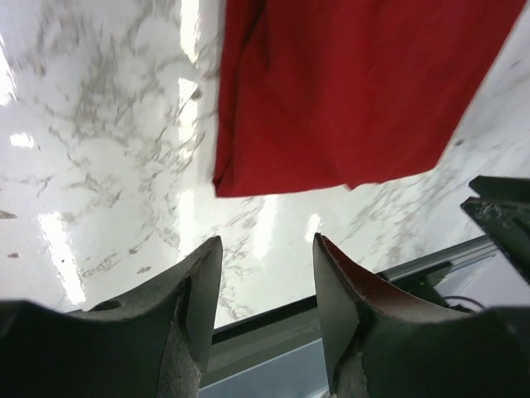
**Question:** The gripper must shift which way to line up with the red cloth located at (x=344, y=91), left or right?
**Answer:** right

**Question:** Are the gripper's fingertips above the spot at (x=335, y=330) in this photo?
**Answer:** yes

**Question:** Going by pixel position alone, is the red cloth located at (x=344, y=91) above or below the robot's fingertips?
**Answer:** above

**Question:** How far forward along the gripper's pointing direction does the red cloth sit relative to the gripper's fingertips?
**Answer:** 0.085 m

